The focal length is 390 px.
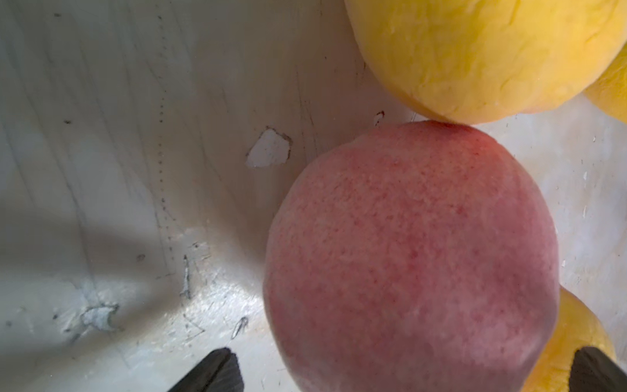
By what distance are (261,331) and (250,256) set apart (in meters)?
0.026

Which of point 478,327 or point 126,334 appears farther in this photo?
point 126,334

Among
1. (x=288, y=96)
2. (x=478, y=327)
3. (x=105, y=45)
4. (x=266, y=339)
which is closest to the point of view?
(x=478, y=327)

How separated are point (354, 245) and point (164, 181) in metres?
0.054

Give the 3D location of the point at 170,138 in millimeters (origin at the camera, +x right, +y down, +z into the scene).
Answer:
(-33, -14, 105)

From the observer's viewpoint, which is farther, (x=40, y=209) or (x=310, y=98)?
(x=310, y=98)

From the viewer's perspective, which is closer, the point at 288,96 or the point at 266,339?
the point at 288,96

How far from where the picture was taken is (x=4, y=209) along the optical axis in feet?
0.314

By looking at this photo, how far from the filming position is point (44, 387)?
0.363 ft

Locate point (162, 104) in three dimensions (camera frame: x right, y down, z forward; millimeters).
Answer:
(-34, -21, 102)

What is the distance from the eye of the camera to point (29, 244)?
0.100 m

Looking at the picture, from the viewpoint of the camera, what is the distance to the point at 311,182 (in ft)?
0.305

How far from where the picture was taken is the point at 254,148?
0.116 meters

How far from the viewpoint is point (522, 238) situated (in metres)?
0.077

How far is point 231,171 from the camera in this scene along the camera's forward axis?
115 millimetres

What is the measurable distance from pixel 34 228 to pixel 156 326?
0.037 meters

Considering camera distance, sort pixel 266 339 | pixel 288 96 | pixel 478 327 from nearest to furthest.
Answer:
pixel 478 327 < pixel 288 96 < pixel 266 339

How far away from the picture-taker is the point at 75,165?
0.322ft

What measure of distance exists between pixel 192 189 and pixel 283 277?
0.038 metres

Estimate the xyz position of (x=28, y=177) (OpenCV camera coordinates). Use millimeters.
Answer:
(-57, -5, 96)

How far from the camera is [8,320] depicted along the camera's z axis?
103mm
